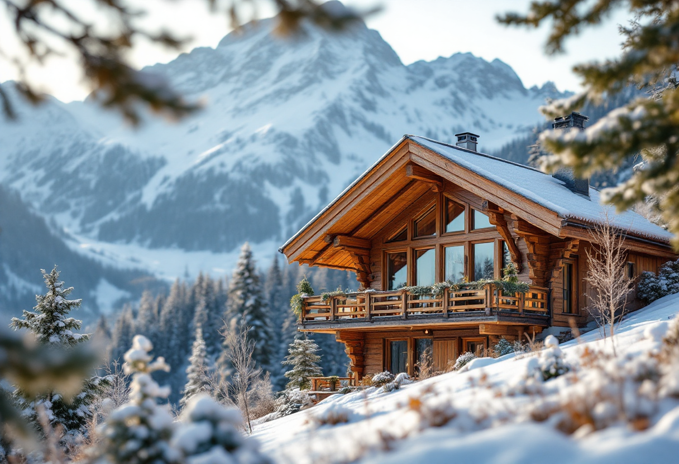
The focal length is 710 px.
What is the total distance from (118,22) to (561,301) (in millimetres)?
15615

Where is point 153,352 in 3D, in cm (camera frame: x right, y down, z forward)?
(-1973, 1281, 7494)

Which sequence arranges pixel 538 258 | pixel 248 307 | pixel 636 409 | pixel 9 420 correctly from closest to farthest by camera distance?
pixel 9 420, pixel 636 409, pixel 538 258, pixel 248 307

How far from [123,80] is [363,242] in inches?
678

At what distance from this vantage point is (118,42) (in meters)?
6.80

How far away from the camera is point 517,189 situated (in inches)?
695

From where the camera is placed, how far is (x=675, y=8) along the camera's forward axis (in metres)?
7.30

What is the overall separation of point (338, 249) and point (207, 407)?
16.4 m

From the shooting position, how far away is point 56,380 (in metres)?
4.96

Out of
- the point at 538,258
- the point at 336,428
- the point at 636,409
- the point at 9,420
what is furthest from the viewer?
the point at 538,258

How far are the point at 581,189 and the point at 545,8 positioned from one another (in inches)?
628

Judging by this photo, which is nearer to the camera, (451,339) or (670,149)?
(670,149)

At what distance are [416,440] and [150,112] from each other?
4034mm

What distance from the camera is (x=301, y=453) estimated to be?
8445 mm

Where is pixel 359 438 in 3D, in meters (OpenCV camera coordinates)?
(0.22, 2.25, 7.71)

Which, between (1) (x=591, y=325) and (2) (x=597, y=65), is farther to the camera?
(1) (x=591, y=325)

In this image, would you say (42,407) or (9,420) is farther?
(42,407)

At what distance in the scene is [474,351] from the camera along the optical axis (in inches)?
809

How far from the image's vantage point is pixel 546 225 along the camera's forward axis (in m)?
17.1

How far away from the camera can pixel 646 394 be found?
6.67 meters

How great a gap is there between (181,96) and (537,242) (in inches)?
574

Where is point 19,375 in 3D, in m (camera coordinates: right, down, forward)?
(-2.34, 1.05, 5.17)

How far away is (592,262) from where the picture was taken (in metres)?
19.0
